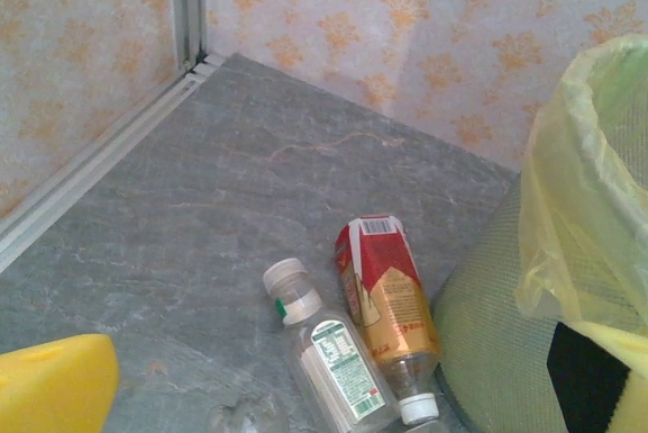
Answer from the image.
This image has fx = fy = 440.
1. In the camera image, with column numbers increasing leftward, does the red-label bottle @ (382, 288) have a smaller or larger column number than the gripper?
A) smaller B) larger
A
2. To close the horizontal gap between the red-label bottle @ (382, 288) and the gripper by moving only the gripper, should it be shifted right or left?
A) right B) left
A
3. Suppose someone pokes the yellow-green bag @ (601, 194) so it slides right in the picture; does it go toward the centre or away from the centre of the frame?
A) toward the centre B) away from the centre
B
